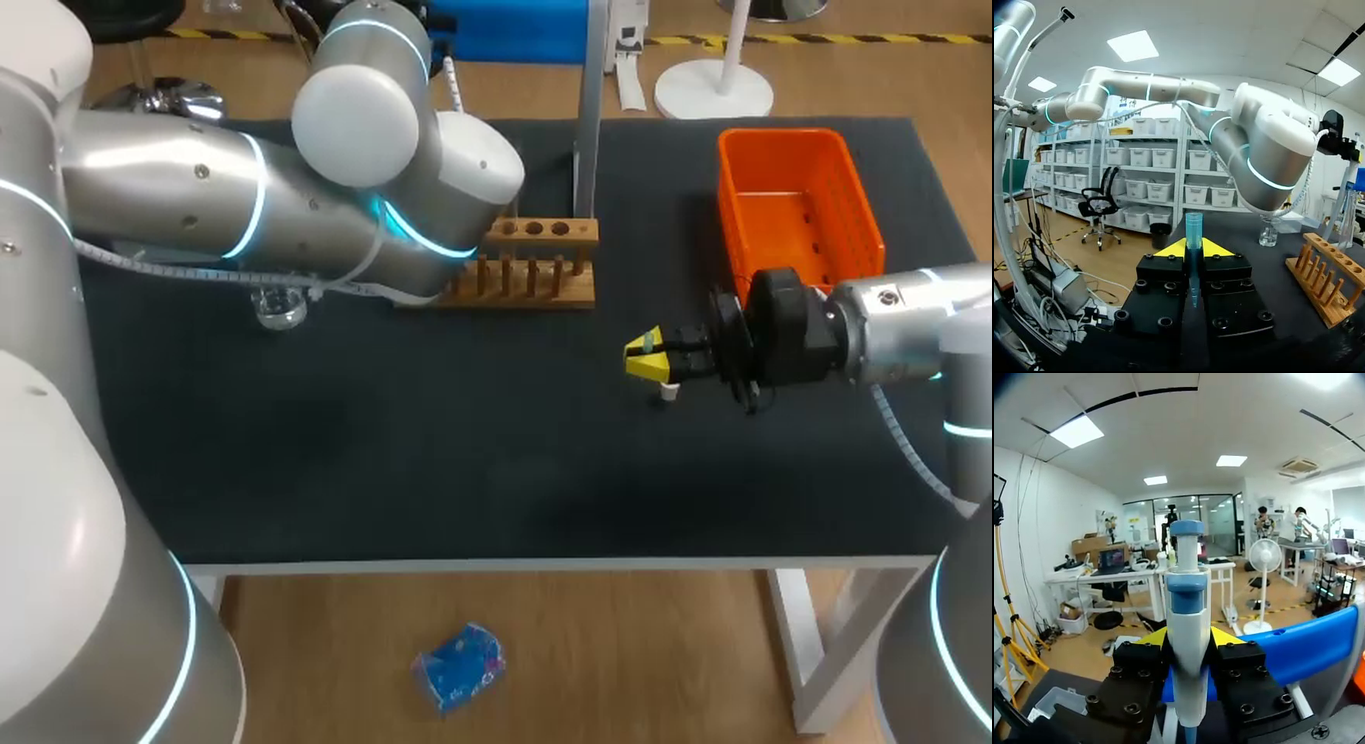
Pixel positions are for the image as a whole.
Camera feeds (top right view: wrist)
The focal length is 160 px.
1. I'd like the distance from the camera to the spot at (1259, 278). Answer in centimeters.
28.0
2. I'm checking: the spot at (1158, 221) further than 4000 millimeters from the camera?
Nope
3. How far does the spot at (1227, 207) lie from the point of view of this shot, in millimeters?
1881
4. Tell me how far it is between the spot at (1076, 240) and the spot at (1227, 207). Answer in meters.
1.987
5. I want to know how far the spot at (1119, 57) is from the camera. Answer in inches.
72.8
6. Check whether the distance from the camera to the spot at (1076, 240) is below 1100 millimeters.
Nope
